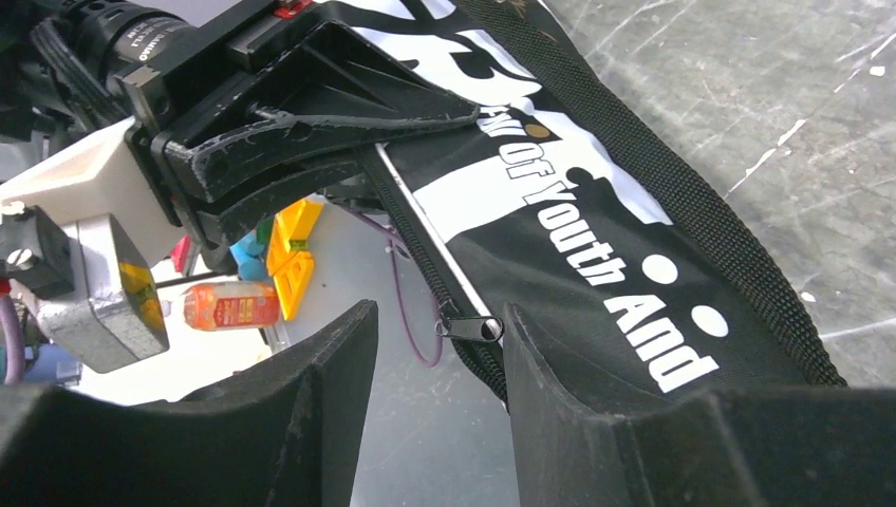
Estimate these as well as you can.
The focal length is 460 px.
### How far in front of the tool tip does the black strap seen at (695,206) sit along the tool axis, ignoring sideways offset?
approx. 2.0 inches

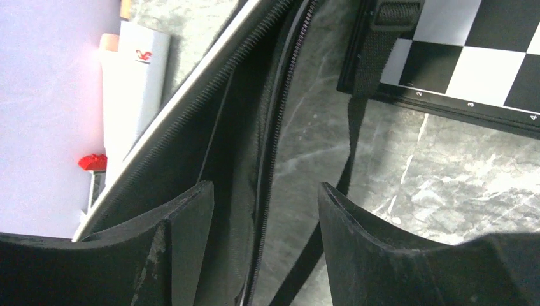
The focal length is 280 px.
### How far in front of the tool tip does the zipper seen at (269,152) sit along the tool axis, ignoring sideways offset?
approx. 0.5 inches

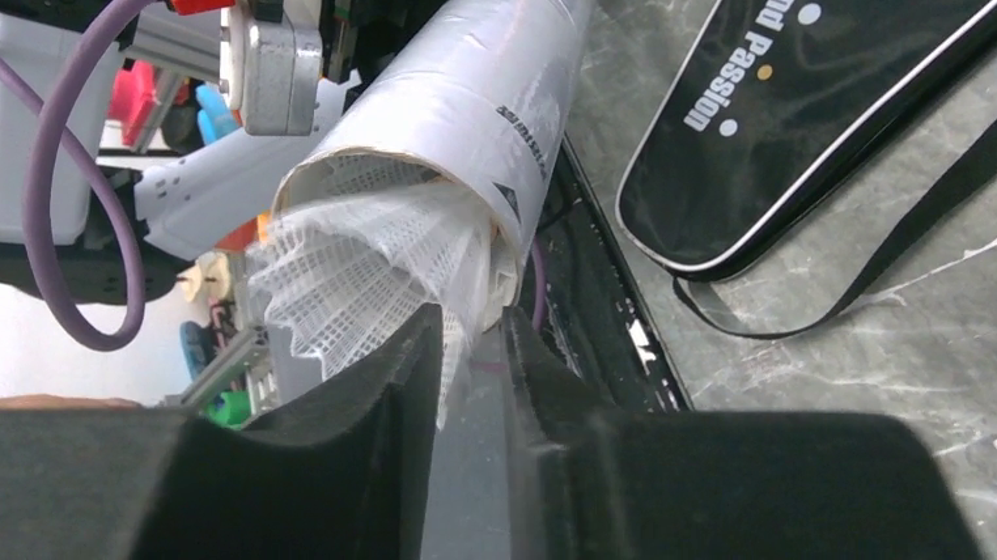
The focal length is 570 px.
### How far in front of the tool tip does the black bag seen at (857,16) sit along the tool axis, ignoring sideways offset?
approx. 8.7 inches

